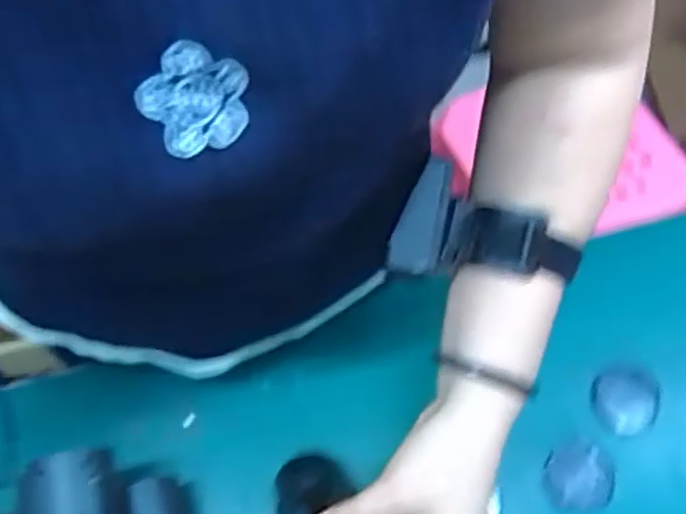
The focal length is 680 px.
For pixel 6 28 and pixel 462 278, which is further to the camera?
pixel 462 278

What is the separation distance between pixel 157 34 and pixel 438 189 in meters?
0.198

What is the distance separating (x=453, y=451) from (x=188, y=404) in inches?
10.23

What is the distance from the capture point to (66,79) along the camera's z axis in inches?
8.44

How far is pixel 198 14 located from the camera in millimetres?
213

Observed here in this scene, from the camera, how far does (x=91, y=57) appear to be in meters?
0.213

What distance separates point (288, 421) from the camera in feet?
1.724

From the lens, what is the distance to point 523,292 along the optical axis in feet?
1.161

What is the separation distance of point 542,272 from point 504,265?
20 millimetres

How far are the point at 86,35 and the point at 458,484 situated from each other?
0.264 metres

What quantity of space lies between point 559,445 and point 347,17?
1.309ft

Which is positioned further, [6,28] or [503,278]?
[503,278]

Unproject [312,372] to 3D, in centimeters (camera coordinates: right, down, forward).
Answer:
(-2.5, 9.3, 54.0)

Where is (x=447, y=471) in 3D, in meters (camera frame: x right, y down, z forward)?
(0.054, 0.110, 0.342)

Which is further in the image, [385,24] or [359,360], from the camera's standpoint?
[359,360]

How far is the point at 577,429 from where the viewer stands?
51.4cm

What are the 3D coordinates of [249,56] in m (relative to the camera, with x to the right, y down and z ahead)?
(-0.030, -0.065, 0.222)

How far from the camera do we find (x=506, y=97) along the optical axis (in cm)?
37.5

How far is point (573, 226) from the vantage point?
355 mm

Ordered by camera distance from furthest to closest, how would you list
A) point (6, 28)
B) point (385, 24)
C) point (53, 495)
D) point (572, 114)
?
point (53, 495), point (572, 114), point (385, 24), point (6, 28)

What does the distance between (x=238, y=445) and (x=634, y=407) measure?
0.310 meters

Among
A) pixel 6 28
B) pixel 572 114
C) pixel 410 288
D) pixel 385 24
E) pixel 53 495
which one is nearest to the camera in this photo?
pixel 6 28

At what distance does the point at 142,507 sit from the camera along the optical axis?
44.8 centimetres
